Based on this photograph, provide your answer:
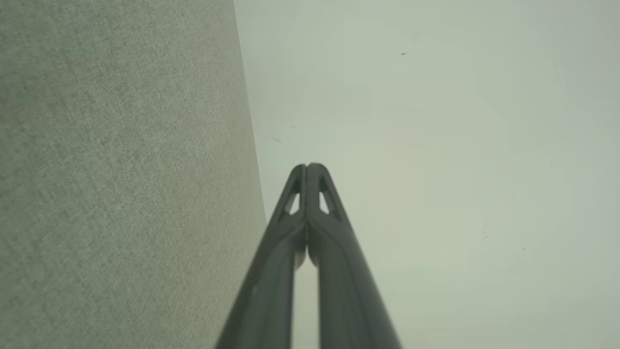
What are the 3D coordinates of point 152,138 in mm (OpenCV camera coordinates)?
(-110, -25, 215)

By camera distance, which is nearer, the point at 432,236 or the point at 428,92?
the point at 428,92

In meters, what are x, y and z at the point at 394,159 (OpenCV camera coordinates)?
(0.173, -0.031, 0.643)

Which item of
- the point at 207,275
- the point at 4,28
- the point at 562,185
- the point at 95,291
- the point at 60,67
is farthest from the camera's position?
the point at 562,185

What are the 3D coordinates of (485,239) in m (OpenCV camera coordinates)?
(0.387, 0.144, 0.691)

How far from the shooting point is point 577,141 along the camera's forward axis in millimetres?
565

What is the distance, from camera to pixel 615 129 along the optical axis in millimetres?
541

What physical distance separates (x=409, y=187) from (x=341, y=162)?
15.4 centimetres

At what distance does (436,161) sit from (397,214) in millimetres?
140

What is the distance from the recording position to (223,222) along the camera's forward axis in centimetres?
36.7

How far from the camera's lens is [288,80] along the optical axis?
586 millimetres

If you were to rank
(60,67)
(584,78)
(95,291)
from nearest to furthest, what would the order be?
1. (60,67)
2. (95,291)
3. (584,78)

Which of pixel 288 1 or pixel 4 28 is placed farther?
pixel 288 1

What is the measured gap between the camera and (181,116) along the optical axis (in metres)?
0.26

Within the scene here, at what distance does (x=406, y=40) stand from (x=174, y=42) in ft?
1.38

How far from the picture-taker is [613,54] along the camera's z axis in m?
0.48

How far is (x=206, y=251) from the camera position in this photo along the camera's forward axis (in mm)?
312

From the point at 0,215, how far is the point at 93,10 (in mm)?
114

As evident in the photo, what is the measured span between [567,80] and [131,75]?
0.65m

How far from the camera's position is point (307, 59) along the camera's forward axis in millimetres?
565

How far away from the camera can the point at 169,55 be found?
242mm

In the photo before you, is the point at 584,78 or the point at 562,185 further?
the point at 562,185

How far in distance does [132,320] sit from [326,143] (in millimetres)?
493
